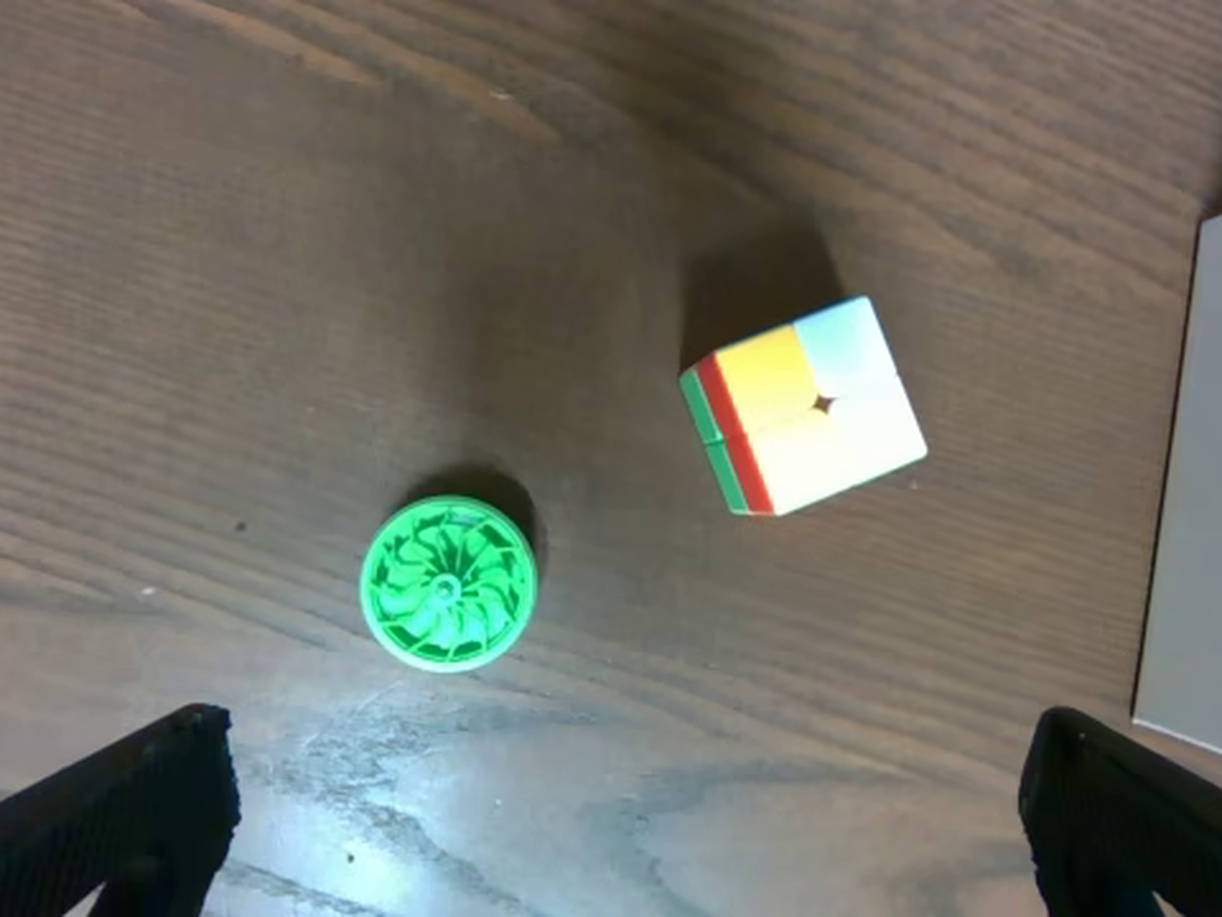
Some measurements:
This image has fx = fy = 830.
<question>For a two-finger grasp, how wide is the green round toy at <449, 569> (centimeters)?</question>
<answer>5.1 centimeters</answer>
